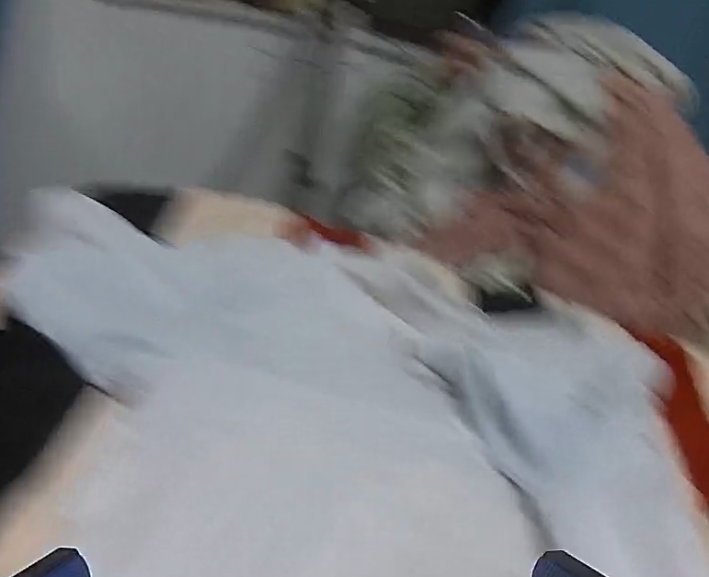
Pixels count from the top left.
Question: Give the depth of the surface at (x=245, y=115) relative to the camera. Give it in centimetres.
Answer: ~176 centimetres

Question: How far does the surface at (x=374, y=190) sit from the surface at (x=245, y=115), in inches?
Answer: ~20 inches

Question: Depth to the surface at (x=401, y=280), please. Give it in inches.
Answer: ~26 inches

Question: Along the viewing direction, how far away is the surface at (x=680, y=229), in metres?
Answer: ~1.24 metres

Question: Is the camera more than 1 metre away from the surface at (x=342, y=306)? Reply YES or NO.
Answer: NO

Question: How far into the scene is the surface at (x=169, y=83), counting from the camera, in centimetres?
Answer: ~173 centimetres

